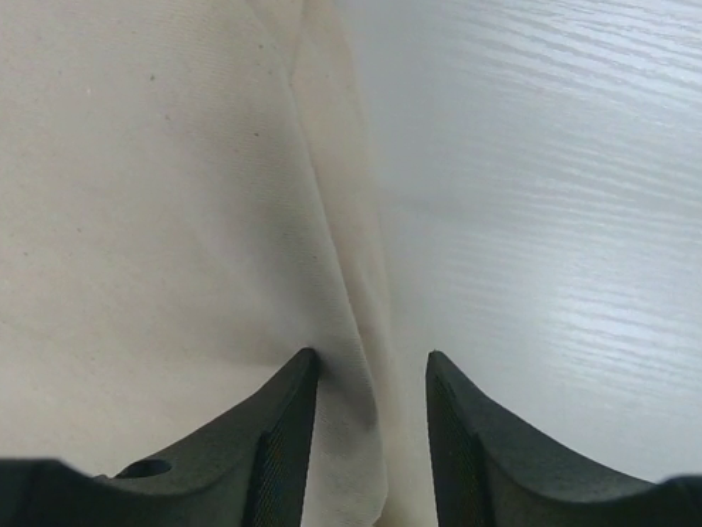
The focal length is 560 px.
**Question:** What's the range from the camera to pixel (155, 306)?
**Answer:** ~18.0 centimeters.

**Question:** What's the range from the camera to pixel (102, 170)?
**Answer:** ~17.3 centimeters.

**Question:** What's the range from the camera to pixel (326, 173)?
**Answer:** ~17.0 centimeters.

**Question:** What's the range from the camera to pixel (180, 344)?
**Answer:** ~18.3 centimeters.

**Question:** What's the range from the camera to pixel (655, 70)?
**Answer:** ~16.8 centimeters.

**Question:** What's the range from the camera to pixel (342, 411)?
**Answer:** ~17.5 centimeters.

